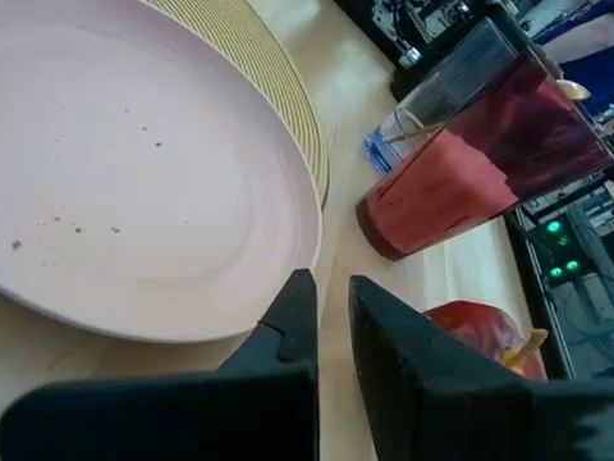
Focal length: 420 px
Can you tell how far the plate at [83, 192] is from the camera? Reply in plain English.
Close to 171 mm.
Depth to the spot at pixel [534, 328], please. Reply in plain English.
The spot at pixel [534, 328] sits about 479 mm away.
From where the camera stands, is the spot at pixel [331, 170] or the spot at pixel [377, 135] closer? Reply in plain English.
The spot at pixel [331, 170] sits closer.
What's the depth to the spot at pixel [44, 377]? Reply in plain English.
Approximately 138 mm.
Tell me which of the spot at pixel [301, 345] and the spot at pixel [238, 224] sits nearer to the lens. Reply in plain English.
The closer one is the spot at pixel [301, 345].
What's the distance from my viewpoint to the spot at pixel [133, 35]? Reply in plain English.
About 233 mm from the camera.
